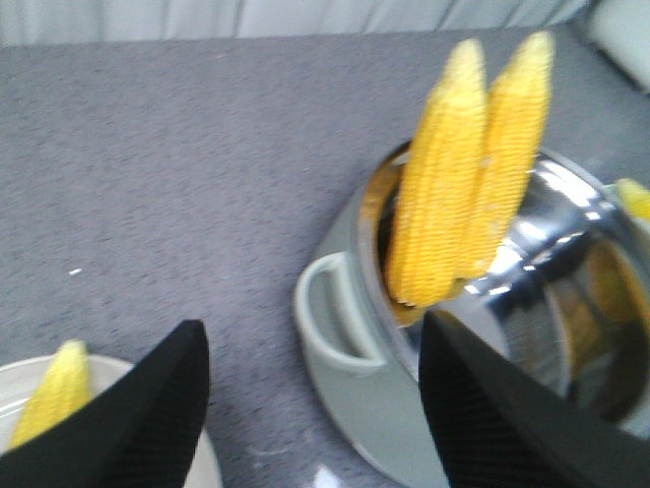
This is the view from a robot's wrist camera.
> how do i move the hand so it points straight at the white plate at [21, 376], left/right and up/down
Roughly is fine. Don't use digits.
Left: eighteen centimetres, down: thirteen centimetres.
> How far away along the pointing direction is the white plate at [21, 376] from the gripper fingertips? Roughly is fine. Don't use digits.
Sixteen centimetres.
